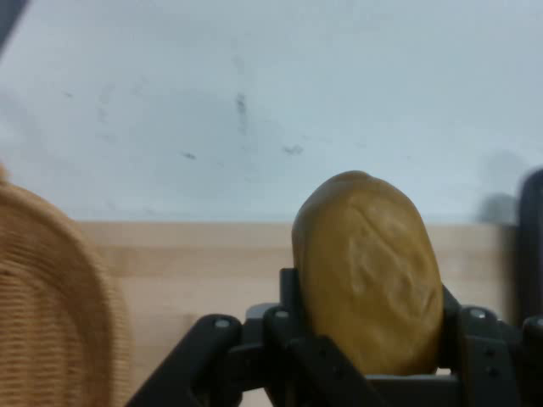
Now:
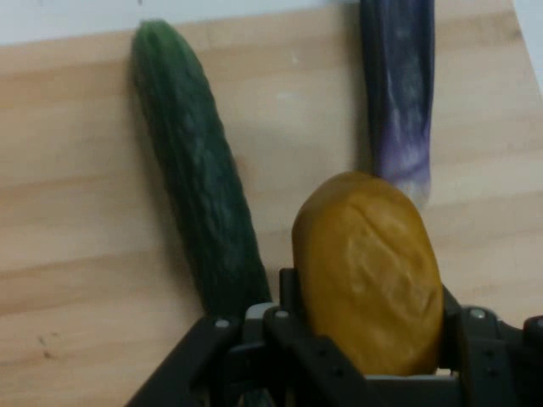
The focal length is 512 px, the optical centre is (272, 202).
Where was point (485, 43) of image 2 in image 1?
out of view
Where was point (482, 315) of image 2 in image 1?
on the gripper
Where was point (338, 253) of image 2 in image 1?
moved
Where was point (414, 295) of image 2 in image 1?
moved
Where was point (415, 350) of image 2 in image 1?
moved
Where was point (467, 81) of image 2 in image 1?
out of view
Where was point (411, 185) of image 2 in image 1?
out of view
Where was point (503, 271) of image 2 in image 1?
out of view
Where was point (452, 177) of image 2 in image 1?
out of view
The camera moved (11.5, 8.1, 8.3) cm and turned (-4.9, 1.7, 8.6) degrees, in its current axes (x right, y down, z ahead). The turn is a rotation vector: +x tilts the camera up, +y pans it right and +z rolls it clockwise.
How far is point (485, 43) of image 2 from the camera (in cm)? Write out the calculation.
Same point in image 1: out of view, so can't triangulate
Estimated depth: about 29.0 cm
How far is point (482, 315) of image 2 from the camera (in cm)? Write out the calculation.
Same point in image 1: it moves with the camera, so can't triangulate
Estimated depth: about 14.0 cm
